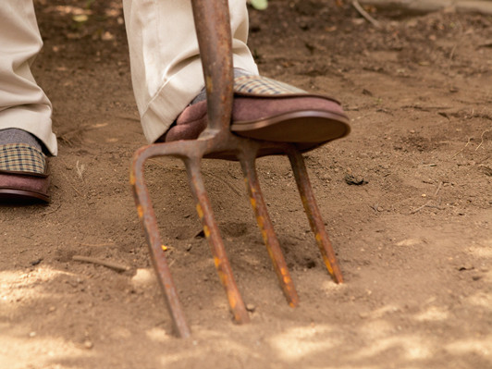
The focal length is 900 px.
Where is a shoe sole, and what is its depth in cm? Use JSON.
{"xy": [296, 128], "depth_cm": 122.3}
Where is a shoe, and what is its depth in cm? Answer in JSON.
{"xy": [271, 115], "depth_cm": 121.2}
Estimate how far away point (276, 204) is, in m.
1.523
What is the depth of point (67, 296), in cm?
128.4
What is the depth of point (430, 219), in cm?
145.0
